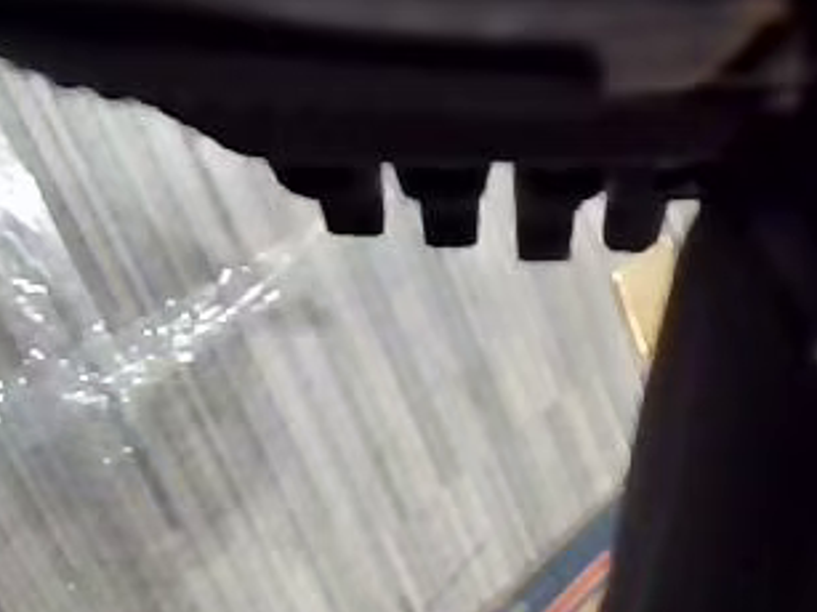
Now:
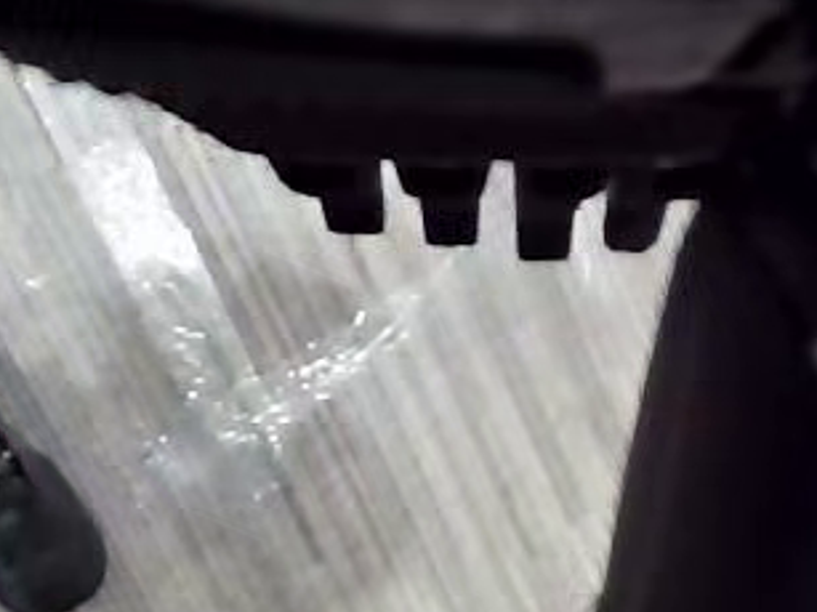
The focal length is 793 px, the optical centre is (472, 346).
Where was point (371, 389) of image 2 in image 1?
[236, 351]
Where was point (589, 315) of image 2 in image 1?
[467, 279]
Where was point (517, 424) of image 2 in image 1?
[392, 389]
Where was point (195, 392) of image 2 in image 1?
[37, 349]
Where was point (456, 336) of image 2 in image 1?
[329, 298]
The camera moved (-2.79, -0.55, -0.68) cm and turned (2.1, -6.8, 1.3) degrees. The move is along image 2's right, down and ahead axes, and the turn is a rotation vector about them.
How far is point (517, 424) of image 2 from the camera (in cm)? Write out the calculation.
Same point in image 1: (392, 389)
Lens distortion: small
Corrected for the turn = (392, 389) rotated by (-2.1, 6.8, -1.3) degrees = (488, 419)
Disparity in x = 488 − 517 = -29 px
Pixels from centre = 488 − 472 = 16 px
Depth = (focal length × move right − pixels from centre × move ahead) / disparity = (793 × (-2.79) − 16 × (-0.68)) / (-29) = (-2212.47 − (-10.88)) / (-29) = -2201.59 / (-29) = 75.9 cm
